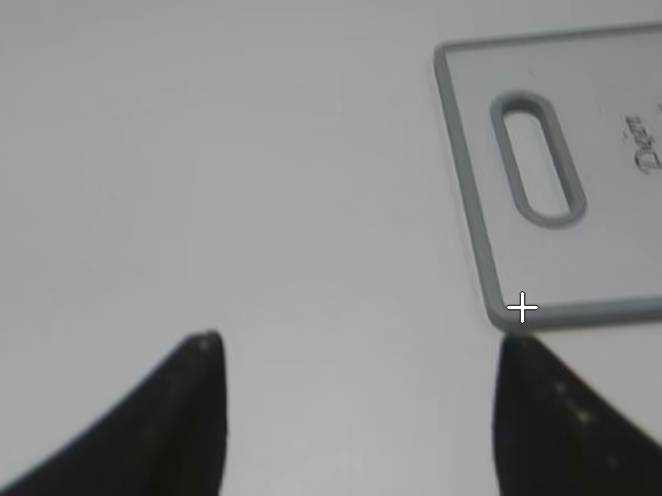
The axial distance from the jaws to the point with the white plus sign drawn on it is 9.2 inches.
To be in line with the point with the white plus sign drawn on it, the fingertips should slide 3.4 inches to the right.
